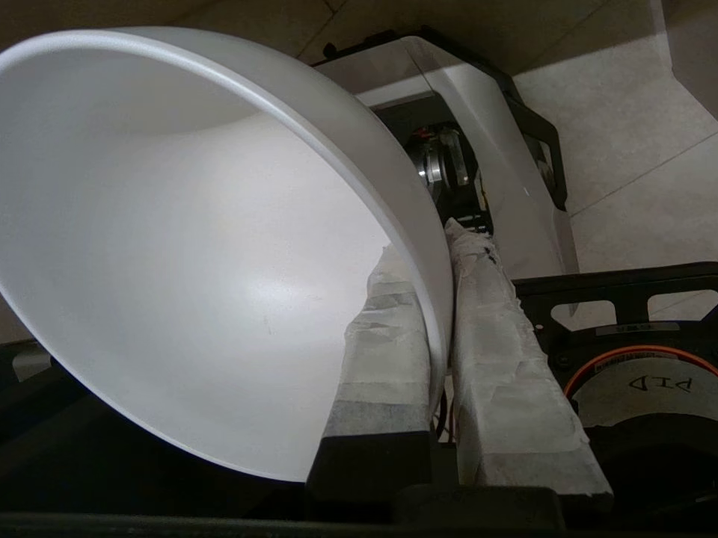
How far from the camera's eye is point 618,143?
0.949 metres

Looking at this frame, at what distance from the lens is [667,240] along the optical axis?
1.081 metres

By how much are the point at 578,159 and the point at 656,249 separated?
336mm

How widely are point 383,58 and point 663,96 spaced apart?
559mm

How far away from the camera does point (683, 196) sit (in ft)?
3.286

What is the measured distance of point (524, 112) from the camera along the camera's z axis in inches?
30.16

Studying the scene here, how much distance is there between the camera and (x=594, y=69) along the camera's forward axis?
886 mm

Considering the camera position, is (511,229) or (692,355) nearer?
(692,355)

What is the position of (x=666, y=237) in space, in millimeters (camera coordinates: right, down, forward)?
(728, -75, 1076)

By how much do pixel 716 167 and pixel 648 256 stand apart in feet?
0.840

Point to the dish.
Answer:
(162, 246)

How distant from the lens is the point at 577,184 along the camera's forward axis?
3.365ft

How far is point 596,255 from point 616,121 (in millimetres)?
342

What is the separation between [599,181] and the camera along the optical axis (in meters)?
1.003

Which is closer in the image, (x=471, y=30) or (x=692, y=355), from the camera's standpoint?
(x=692, y=355)

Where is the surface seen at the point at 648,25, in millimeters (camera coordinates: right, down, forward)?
(522, -439, 820)

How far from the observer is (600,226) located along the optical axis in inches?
42.64

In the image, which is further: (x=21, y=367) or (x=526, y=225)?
(x=526, y=225)
